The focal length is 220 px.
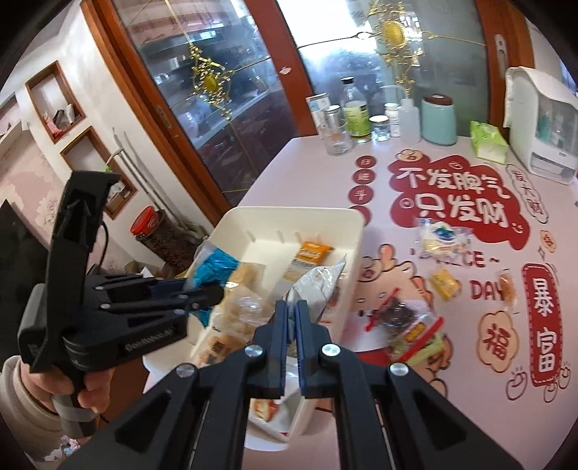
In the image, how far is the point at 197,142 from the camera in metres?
0.943

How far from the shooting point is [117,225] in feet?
3.598

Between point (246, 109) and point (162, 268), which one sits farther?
point (162, 268)

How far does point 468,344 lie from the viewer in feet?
0.640

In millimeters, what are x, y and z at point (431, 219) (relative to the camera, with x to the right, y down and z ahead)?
(219, -45, 289)

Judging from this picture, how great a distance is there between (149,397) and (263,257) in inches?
13.89

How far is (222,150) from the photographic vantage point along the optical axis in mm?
947

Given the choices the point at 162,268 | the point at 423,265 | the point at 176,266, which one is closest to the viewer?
the point at 423,265

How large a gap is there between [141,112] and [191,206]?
2.248ft

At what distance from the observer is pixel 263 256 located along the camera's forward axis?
40.2 cm

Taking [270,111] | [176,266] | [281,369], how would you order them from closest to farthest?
[281,369]
[270,111]
[176,266]

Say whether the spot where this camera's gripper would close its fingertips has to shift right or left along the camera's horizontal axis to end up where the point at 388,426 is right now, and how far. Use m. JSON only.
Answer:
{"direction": "right", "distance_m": 0.032}

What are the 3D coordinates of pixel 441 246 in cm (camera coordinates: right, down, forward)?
(21.3, -0.4, 25.8)

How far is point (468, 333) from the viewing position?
0.203m

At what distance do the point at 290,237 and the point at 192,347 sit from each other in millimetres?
258

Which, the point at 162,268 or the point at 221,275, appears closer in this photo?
the point at 221,275

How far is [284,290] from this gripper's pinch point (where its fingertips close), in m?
0.191

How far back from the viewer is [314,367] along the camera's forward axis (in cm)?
7.4

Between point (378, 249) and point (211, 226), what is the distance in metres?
1.253

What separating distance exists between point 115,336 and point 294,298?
113 mm

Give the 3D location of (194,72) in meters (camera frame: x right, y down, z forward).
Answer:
(-0.385, -0.708, 0.612)

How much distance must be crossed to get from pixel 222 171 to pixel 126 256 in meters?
0.892

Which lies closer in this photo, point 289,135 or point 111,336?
point 111,336

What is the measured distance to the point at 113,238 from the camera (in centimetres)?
109.5

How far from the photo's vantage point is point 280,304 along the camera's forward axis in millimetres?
118

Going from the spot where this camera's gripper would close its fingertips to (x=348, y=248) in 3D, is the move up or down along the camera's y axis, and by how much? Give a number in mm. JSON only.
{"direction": "up", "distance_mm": 37}

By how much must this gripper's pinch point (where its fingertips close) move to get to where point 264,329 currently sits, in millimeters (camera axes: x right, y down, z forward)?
(-13, 1, -31)
